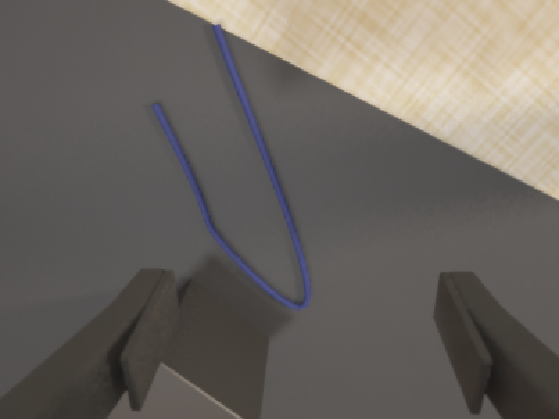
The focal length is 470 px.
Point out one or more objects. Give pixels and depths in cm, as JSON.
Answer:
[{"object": "block", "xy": [185, 404], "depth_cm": 21.8}]

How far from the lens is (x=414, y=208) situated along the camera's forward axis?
0.247 m

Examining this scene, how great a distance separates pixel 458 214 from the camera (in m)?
0.247

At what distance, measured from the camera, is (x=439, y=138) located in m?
0.233

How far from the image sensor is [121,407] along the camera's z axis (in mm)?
221

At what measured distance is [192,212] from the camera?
0.256m

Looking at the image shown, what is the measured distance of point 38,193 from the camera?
25.6 centimetres

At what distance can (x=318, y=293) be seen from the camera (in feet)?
0.892

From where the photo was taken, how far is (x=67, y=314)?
0.288m
